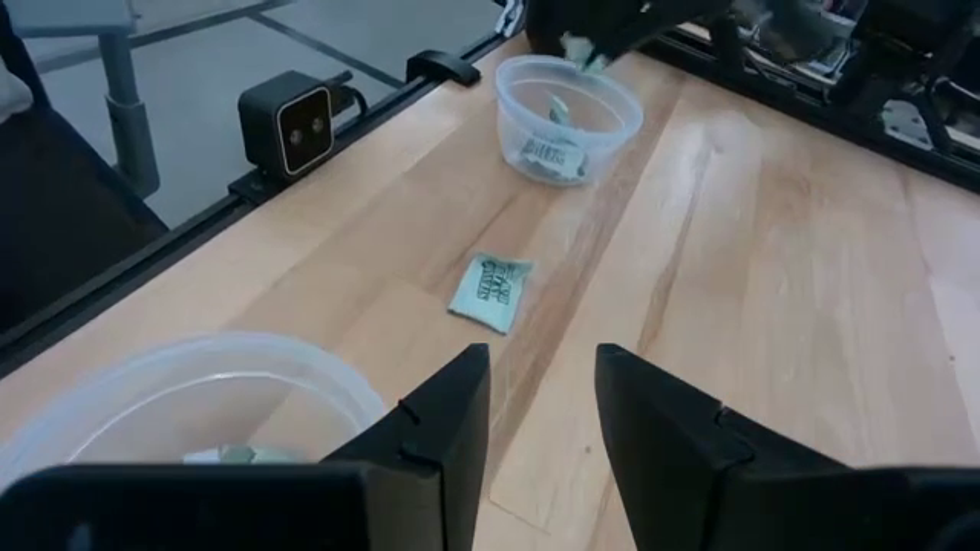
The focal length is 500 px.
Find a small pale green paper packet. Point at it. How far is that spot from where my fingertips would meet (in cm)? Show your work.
Where the fingertips would meet: at (540, 363), depth ~ 10.9 cm
Small pale green paper packet: at (484, 303), depth ~ 26.6 cm
Ahead = object depth - fingertip depth = 26.6 - 10.9 = 15.7 cm
Right of the fingertips ~ -1.5 cm
Down from the fingertips ~ -0.5 cm
Distance = sqrt(ahead**2 + right**2 + down**2) = sqrt(15.7**2 + (-1.5)**2 + (-0.5)**2) = 15.8 cm
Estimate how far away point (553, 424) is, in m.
0.230
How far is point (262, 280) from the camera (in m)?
0.248
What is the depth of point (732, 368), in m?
0.278
